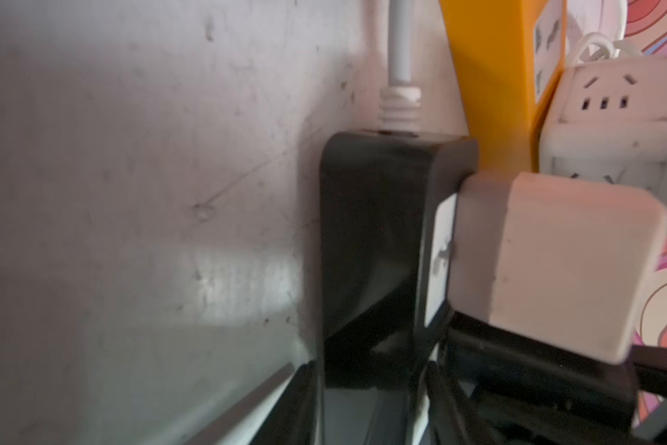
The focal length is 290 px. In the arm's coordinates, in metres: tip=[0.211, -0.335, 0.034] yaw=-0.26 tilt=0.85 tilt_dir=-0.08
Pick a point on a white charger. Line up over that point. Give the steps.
White charger: pixel (639, 121)
Spot straight below the gripper: (370, 382)
Error right in the image ~ 0.100 m
Error up in the image ~ 0.074 m
Image right, in the arm's axes = (cos(yaw), sin(yaw)) = (cos(-0.26), sin(-0.26)) = (0.966, -0.257)
Image up, in the arm's axes = (-sin(yaw), cos(yaw)) = (0.257, 0.966)
Move = error right * image right + error up * image up = 0.100 * (0.966, -0.257) + 0.074 * (0.257, 0.966) = (0.116, 0.046) m
New position = tip + move = (0.211, -0.335) + (0.116, 0.046) = (0.327, -0.289) m
Length of the move = sqrt(0.116**2 + 0.046**2) = 0.125 m
Lined up before the move (within 0.02 m)? 0.125 >= 0.02, so no
